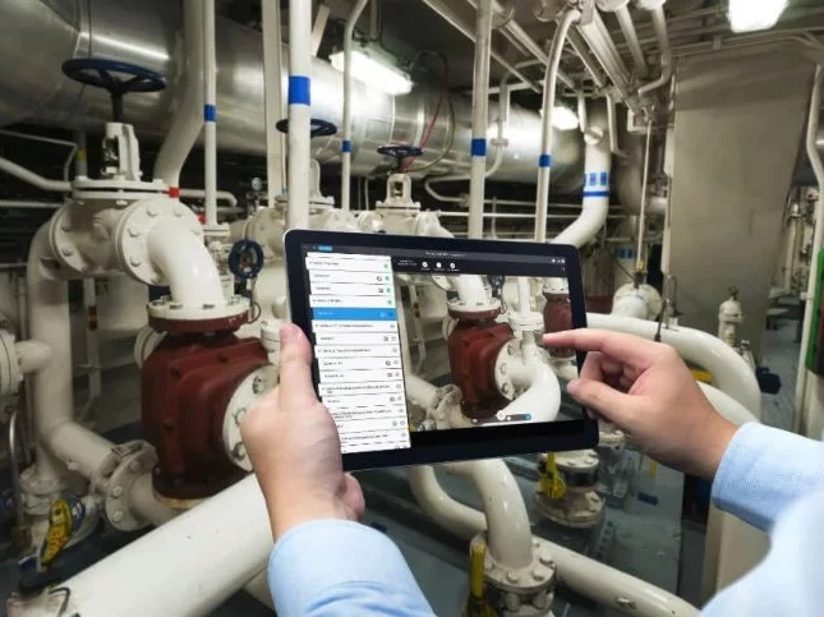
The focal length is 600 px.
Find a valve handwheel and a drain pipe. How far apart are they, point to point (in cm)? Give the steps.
Valve handwheel: at (114, 78), depth ≈ 171.0 cm
Drain pipe: at (547, 124), depth ≈ 252.2 cm
Difference in the image plane ≈ 145.1 cm
Depth difference = 252.2 − 171.0 = 81.2 cm
Total distance = √(difference in the image plane² + depth difference²) = √(145.1² + 81.2²) = 166.3 cm
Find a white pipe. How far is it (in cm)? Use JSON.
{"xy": [814, 244], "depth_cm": 310.0}
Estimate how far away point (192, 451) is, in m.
1.762
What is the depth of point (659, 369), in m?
1.090
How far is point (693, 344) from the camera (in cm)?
224.2
